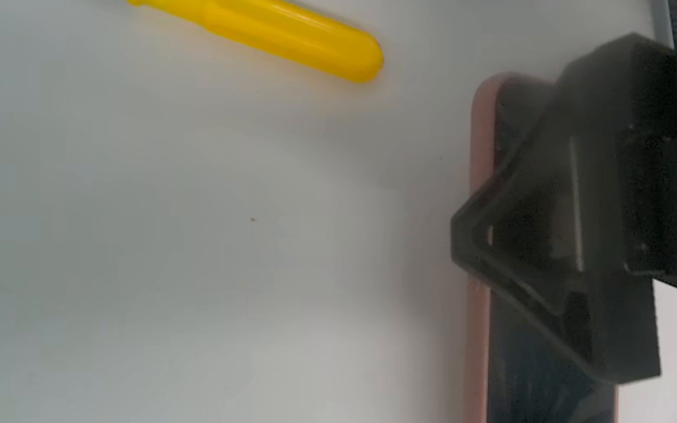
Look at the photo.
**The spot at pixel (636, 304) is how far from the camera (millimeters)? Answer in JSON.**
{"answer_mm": 105}

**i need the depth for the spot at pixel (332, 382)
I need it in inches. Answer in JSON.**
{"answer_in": 8.5}

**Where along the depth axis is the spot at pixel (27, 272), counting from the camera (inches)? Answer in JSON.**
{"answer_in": 8.4}

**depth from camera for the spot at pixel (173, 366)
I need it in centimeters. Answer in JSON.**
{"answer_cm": 21.2}

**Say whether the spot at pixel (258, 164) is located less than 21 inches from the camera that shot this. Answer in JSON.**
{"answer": true}

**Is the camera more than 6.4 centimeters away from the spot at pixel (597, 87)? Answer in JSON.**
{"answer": true}

